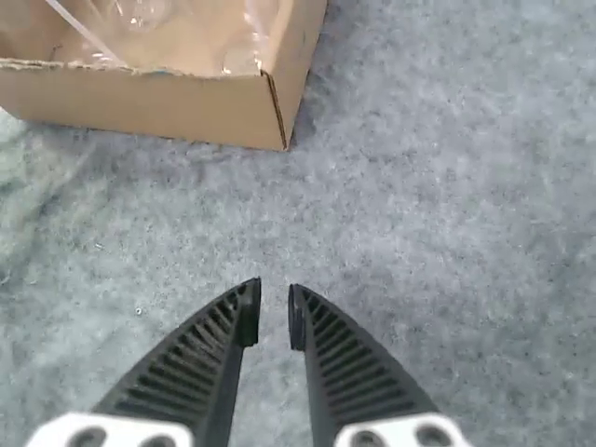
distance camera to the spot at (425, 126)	20.6 centimeters.
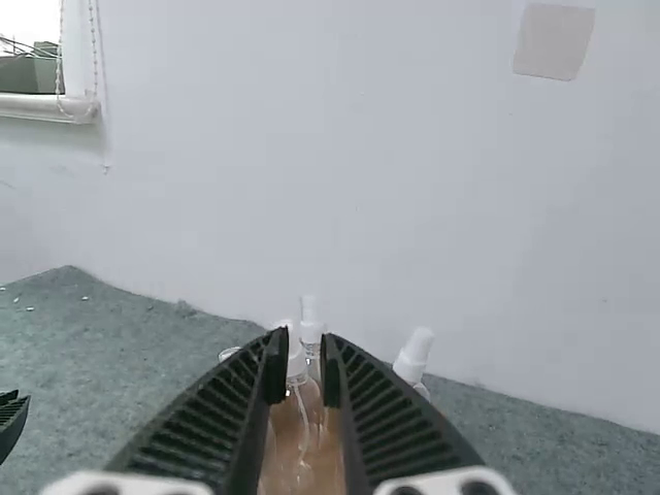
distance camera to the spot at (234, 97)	55.6 centimeters.
